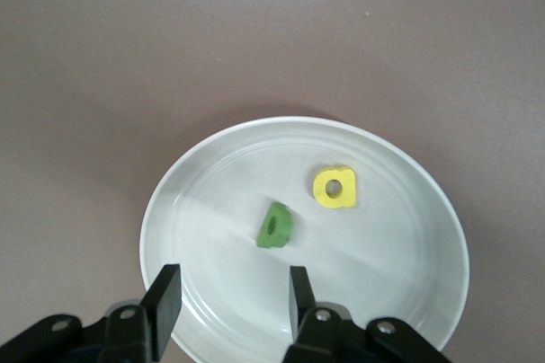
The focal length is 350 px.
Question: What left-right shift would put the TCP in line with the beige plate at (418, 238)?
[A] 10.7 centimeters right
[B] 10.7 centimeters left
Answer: A

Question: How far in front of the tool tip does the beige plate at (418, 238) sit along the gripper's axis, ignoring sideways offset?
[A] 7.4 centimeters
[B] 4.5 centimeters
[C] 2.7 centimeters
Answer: B

